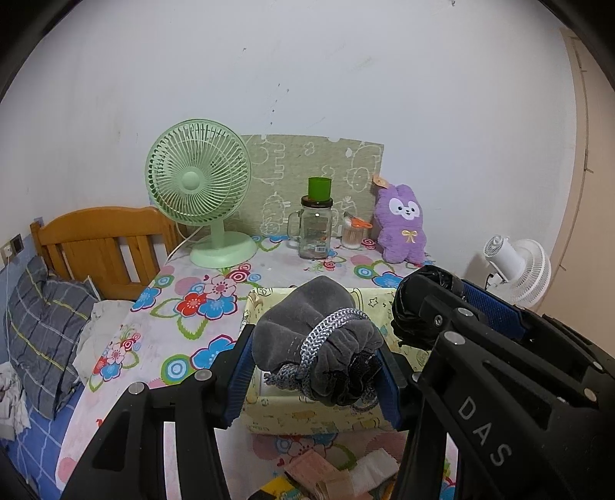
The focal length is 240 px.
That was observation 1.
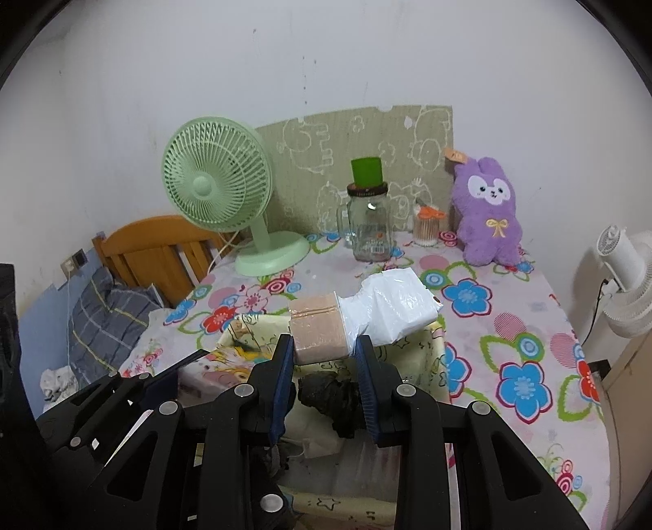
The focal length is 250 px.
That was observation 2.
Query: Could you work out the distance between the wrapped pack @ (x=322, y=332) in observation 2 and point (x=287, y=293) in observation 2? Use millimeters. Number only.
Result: 318
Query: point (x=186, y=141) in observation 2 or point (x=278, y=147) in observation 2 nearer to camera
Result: point (x=186, y=141) in observation 2
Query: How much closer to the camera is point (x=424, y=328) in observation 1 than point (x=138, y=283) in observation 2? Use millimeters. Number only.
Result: 861
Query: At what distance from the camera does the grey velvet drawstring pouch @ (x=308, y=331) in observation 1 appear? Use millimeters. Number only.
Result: 92
